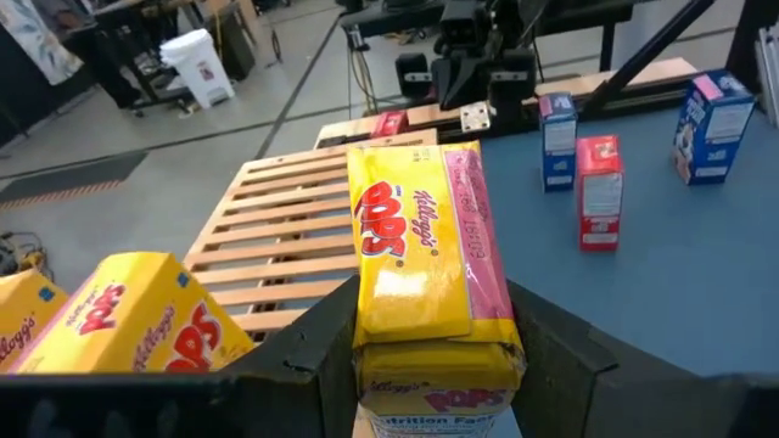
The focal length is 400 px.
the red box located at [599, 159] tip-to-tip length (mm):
133
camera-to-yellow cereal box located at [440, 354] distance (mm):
78
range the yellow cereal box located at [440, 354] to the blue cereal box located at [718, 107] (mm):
538
